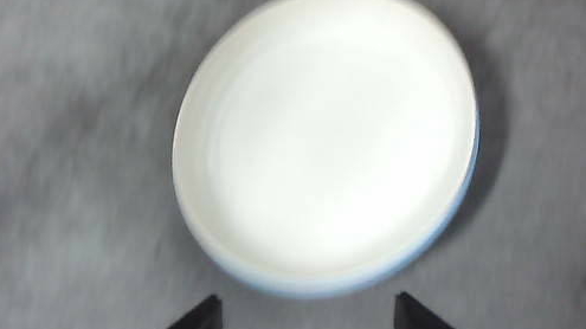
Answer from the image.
Operator: What forward distance along the gripper's axis separates the fingertips from the narrow blue crescent located at <464, 187>?
Robot: 166 millimeters
